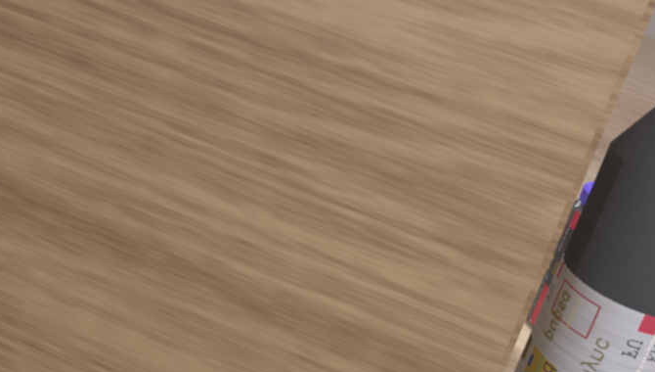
estimated depth of point [527, 223]: 13.0 in
distance from point [124, 289] to point [352, 335]: 4.3 in
Euclidean distance point [527, 223] to point [419, 299]: 2.2 in
